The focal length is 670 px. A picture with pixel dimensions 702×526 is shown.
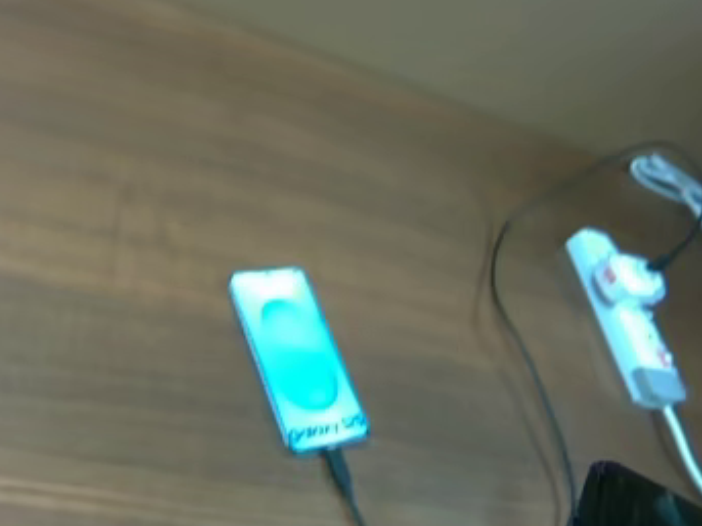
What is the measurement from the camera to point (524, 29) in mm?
795

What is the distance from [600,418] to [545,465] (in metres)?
0.104

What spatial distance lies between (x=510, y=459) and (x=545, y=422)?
2.54 inches

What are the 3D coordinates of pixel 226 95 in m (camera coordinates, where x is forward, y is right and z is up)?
(0.643, -0.124, 0.165)

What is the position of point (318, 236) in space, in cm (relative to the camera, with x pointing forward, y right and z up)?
(59.2, -3.1, 2.4)

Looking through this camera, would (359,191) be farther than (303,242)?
Yes

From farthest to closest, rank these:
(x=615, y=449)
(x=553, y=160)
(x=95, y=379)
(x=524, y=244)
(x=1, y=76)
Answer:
(x=553, y=160), (x=524, y=244), (x=615, y=449), (x=1, y=76), (x=95, y=379)

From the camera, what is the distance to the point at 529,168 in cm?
86.3

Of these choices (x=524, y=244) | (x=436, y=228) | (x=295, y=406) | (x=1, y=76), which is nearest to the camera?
(x=295, y=406)

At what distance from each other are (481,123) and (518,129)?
65 mm

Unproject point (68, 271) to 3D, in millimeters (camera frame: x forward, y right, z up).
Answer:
(440, -196, -6)

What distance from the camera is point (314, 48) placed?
2.512ft

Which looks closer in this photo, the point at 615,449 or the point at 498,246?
the point at 615,449

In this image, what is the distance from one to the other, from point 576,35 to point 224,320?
57.4 centimetres

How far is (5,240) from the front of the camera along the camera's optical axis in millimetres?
428

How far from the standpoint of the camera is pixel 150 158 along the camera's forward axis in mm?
543

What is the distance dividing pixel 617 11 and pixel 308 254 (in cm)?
49.1

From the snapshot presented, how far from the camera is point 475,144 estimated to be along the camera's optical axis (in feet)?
2.723

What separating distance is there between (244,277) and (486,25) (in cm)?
45.5

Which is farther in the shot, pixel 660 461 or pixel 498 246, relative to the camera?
pixel 498 246

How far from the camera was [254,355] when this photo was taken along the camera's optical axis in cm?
48.2

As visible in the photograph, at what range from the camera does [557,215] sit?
0.829 m

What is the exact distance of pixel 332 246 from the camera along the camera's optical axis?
594 mm
